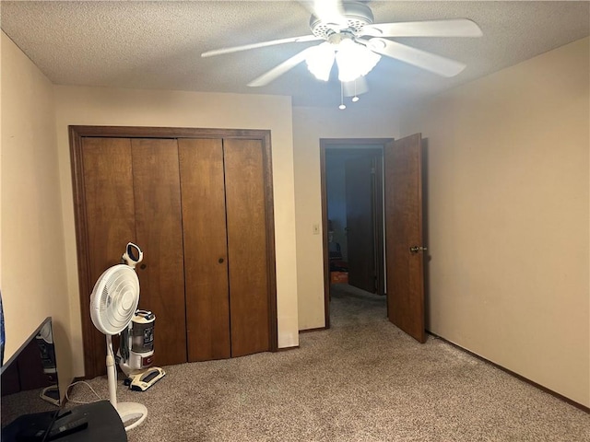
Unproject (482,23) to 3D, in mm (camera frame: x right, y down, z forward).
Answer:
(954, -1005, 1894)

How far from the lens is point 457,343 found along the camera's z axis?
321 centimetres

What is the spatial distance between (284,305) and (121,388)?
1.38m

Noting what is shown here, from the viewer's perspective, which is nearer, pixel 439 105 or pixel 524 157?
pixel 524 157

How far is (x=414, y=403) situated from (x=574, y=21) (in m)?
2.34

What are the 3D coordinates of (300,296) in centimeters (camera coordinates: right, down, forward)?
(5, 76, 372)

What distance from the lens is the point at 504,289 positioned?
273cm

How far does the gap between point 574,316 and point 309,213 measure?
7.33ft

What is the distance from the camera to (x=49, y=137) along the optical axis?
2535mm

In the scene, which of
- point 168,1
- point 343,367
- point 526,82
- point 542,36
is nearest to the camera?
point 168,1

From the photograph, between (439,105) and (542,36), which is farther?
(439,105)

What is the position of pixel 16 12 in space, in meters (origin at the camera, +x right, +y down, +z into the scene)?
(-1.24, -0.93, 1.66)

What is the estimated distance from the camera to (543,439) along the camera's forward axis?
2.00 metres

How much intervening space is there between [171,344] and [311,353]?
117 cm

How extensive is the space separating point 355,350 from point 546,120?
88.2 inches

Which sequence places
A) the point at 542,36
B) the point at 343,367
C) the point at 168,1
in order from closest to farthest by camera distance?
the point at 168,1 < the point at 542,36 < the point at 343,367

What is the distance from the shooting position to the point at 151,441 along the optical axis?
2.10 meters

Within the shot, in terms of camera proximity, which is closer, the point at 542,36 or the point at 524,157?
the point at 542,36

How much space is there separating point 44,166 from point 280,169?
1682 millimetres

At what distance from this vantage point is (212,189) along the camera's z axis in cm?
303

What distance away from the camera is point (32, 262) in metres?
2.10

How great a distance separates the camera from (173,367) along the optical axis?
9.86ft

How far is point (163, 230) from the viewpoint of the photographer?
295cm
